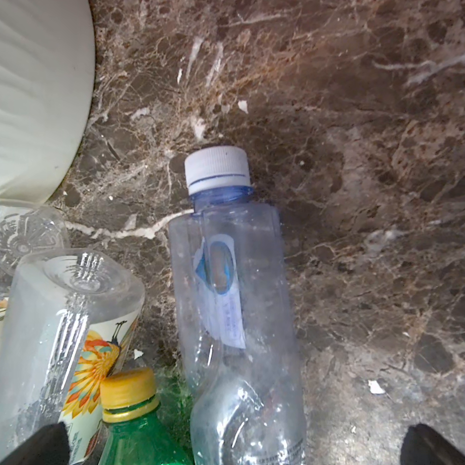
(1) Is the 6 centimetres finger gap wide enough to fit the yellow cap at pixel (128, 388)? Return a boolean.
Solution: True
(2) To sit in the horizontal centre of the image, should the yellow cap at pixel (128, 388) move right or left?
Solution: Right.
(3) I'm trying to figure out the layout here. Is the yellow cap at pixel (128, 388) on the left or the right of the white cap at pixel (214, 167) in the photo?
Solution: Left.
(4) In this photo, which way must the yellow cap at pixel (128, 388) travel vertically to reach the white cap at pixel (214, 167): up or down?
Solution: Up.
